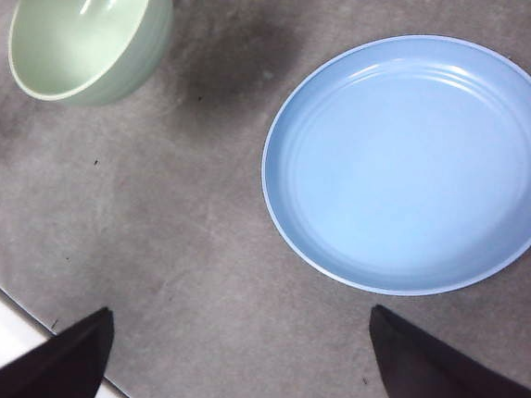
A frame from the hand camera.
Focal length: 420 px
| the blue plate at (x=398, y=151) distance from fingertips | 24 centimeters |
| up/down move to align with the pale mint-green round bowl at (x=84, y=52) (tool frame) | 8 centimeters up |
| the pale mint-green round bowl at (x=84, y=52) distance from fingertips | 30 centimeters |
